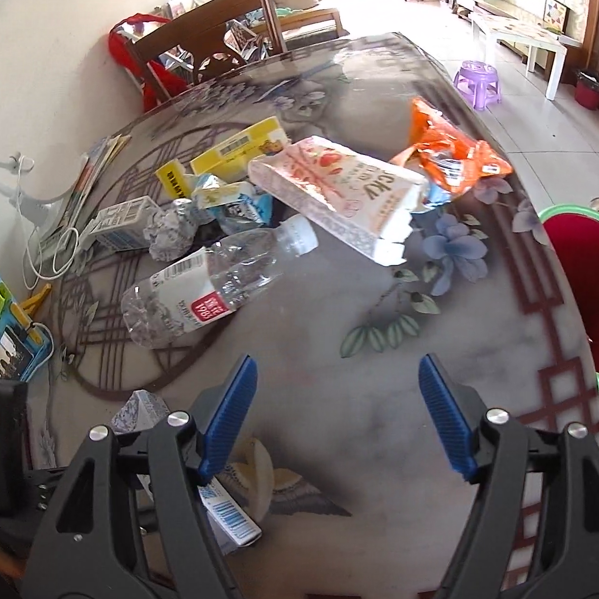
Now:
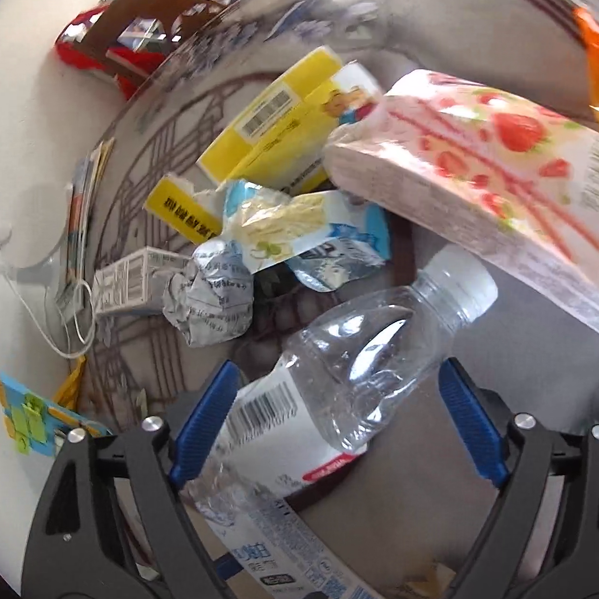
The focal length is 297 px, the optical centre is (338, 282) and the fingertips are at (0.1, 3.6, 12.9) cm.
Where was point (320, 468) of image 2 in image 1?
[203, 299]
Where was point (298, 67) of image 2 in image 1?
[257, 125]
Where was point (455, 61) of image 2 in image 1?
[346, 134]
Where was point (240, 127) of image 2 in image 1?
[219, 150]
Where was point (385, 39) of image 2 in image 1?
[317, 118]
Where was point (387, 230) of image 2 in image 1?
[271, 211]
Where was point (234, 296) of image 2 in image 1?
[186, 226]
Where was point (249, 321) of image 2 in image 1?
[188, 246]
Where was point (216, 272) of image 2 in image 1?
[182, 209]
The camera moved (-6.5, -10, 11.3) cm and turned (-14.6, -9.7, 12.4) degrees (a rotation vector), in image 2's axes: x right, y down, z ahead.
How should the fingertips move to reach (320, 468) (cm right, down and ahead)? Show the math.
Same point in image 1: (203, 299)
Lens distortion: too large to triangulate
Depth by eye ≈ 10.9 cm
Right of the camera ≈ -0.8 cm
Down from the camera ≈ 7.9 cm
From the fingertips = (right, down, depth) − fingertips = (-0.8, 7.9, 10.9) − (0.1, 3.6, 12.9) = (-0.9, 4.3, -2.0) cm
Would closing now pinch that exact spot? no
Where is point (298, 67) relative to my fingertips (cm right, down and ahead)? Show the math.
Same point in image 1: (257, 125)
Lens distortion: too large to triangulate
Depth by eye ≈ 14.9 cm
Right of the camera ≈ -2.5 cm
Down from the camera ≈ -13.5 cm
From the fingertips = (right, down, depth) − fingertips = (-2.5, -13.5, 14.9) − (0.1, 3.6, 12.9) = (-2.6, -17.1, 2.0) cm
Would closing now pinch that exact spot? no
